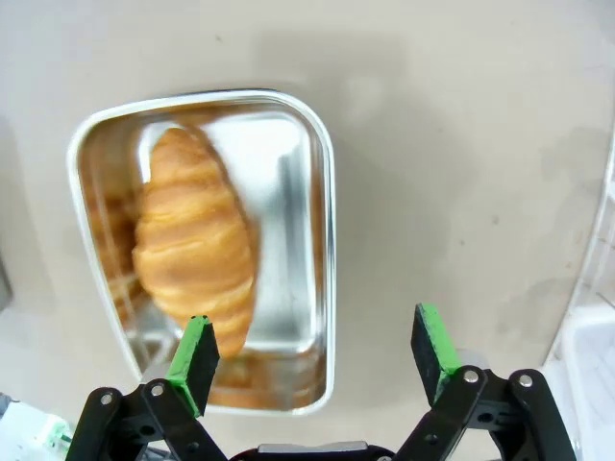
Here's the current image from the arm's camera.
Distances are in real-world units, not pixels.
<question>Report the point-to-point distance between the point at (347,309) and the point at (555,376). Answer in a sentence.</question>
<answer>They're about 14.5 cm apart.</answer>
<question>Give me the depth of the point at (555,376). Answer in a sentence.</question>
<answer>It's roughly 15.8 cm from the lens.</answer>
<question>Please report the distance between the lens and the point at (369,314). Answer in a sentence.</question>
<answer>It's 23.3 cm away.</answer>
